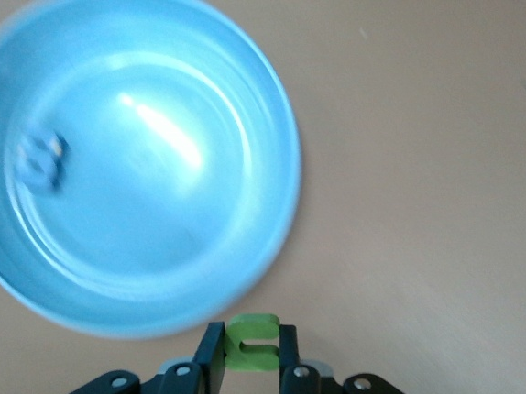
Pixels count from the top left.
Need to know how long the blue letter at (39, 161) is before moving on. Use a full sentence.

From one end to the other, the blue letter at (39, 161) is roughly 3.7 cm.

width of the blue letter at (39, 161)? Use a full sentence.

A grasp on the blue letter at (39, 161) requires a jaw opening of about 2.5 cm.

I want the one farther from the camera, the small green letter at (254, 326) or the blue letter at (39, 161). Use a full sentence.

Of the two, the small green letter at (254, 326) and the blue letter at (39, 161), the farther is the blue letter.

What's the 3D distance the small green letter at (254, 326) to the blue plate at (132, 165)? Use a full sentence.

In the real scene, the small green letter at (254, 326) and the blue plate are separated by 13.5 cm, point to point.

